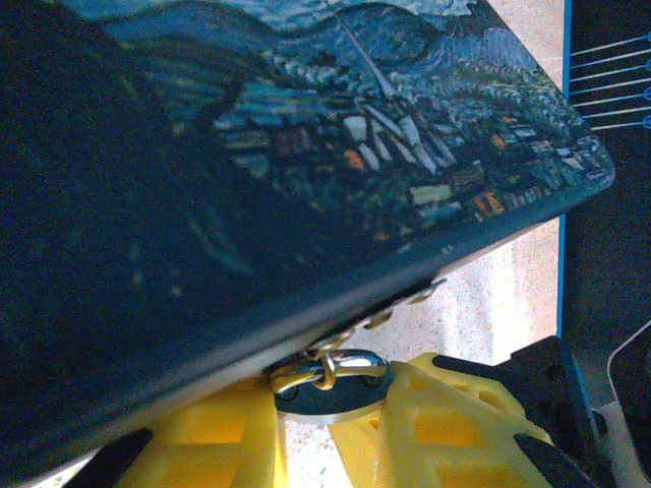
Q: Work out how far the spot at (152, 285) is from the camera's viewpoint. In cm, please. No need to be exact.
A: 4 centimetres
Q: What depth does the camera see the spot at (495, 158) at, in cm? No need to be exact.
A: 7 centimetres
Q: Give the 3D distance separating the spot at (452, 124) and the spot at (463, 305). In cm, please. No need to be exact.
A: 31 centimetres
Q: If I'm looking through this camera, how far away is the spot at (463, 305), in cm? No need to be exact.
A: 35 centimetres
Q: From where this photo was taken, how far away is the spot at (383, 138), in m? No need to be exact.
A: 0.06 metres
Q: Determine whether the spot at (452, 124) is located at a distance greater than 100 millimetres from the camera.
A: nope
